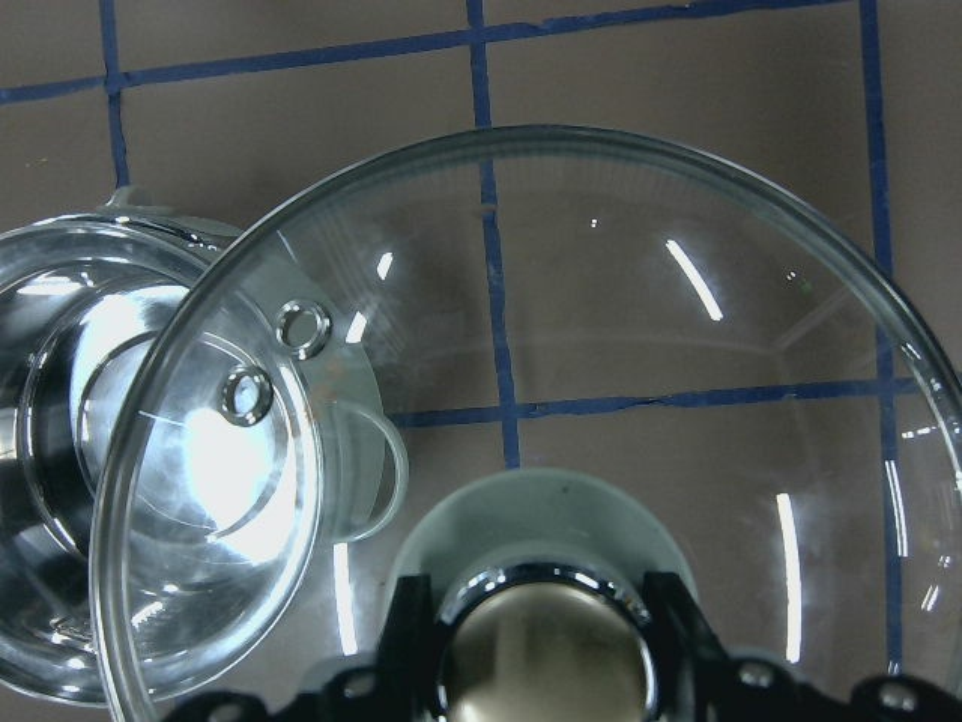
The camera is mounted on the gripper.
To center on the lid at pixel (609, 309), the arm must translate right.
From the wrist cam's viewpoint, getting the tool on the lid at pixel (609, 309) means going up.
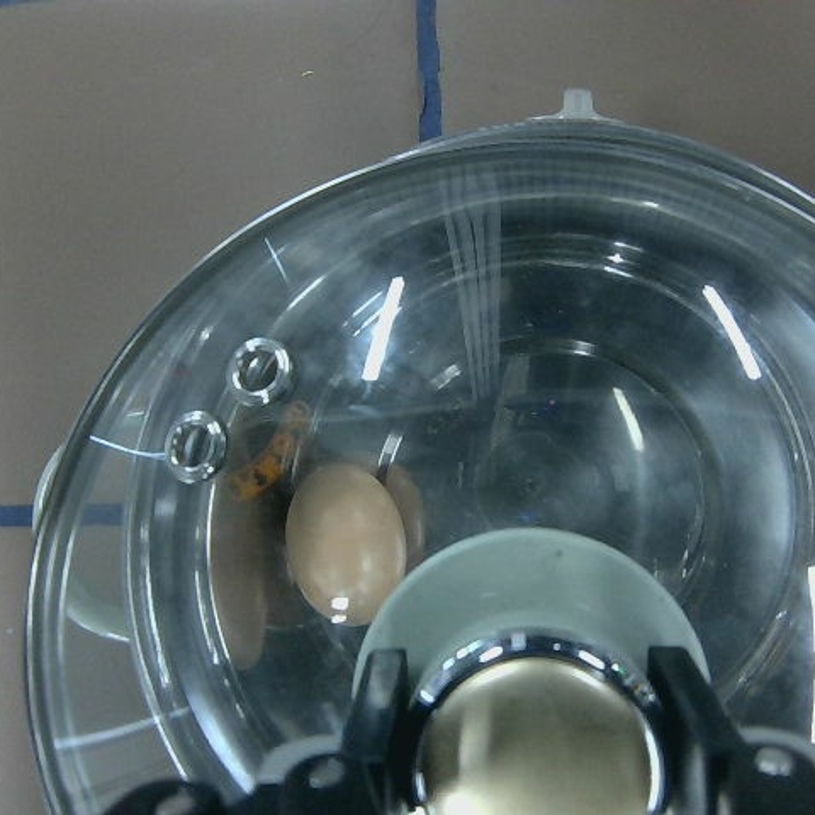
To center on the egg at pixel (345, 525), the arm must translate left.
From the wrist cam's viewpoint, getting the tool on the lid at pixel (593, 330) means going up.
